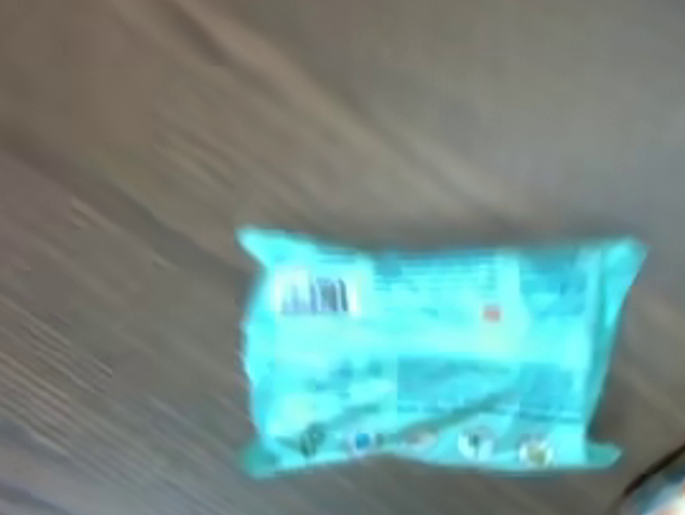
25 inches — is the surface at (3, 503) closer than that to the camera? Yes
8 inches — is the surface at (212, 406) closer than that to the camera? No
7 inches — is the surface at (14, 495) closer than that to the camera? No
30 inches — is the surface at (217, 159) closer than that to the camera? Yes
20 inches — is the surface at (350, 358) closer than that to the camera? Yes
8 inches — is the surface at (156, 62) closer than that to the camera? No
